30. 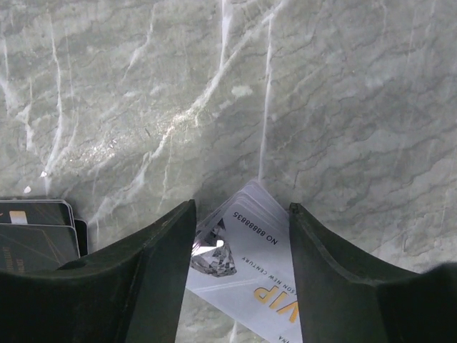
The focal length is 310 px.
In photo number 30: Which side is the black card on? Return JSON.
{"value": "left"}
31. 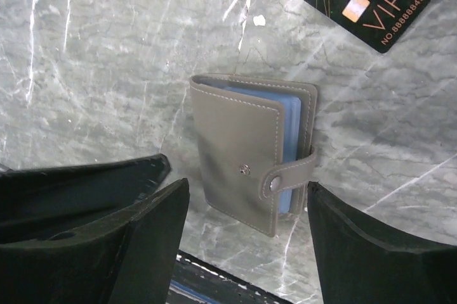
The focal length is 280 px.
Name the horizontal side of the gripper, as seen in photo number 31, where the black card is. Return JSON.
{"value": "right"}
